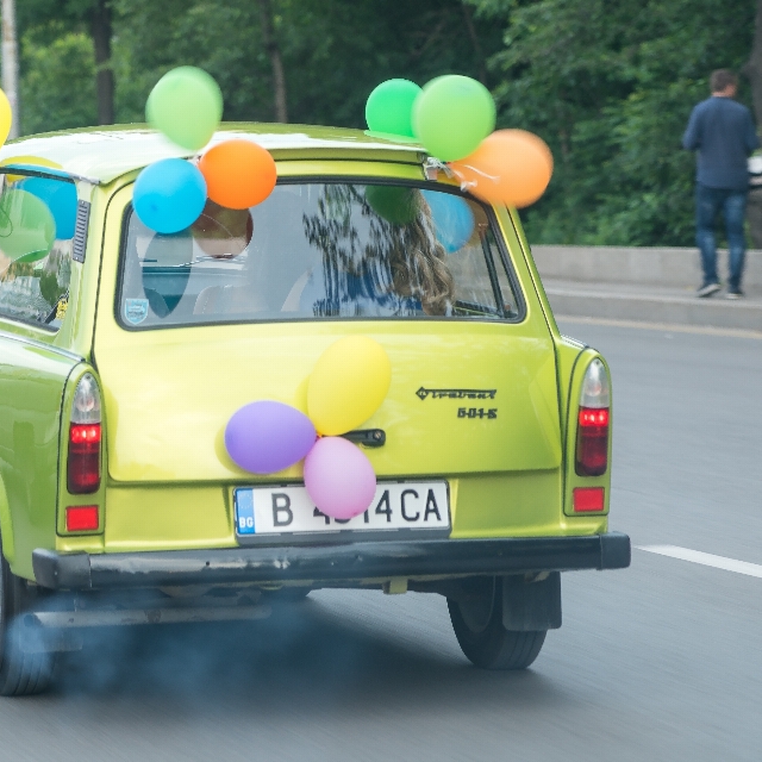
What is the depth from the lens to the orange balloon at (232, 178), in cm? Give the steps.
Edges: (198, 167), (276, 167)
Real size parallel to the image plane ≈ 20.7 cm
Size in pixels = 276 - 198 = 78 px
Focal length ≈ 3880 px
Distance = focal length · real size / size in pixels = 3880 · 20.7 / 78 = 1029.7 cm
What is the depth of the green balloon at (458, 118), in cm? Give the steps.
Edges: (453, 74), (453, 161)
Real size parallel to the image plane ≈ 23.9 cm
Size in pixels = 161 - 74 = 87 px
Distance = focal length · real size / size in pixels = 3880 · 23.9 / 87 = 1065.9 cm
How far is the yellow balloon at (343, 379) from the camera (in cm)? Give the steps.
Edges: (347, 336), (347, 431)
Real size parallel to the image plane ≈ 24.6 cm
Size in pixels = 431 - 336 = 95 px
Distance = focal length · real size / size in pixels = 3880 · 24.6 / 95 = 1004.7 cm
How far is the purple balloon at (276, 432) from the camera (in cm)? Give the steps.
Edges: (224, 437), (316, 437)
Real size parallel to the image plane ≈ 23.4 cm
Size in pixels = 316 - 224 = 92 px
Distance = focal length · real size / size in pixels = 3880 · 23.4 / 92 = 986.9 cm
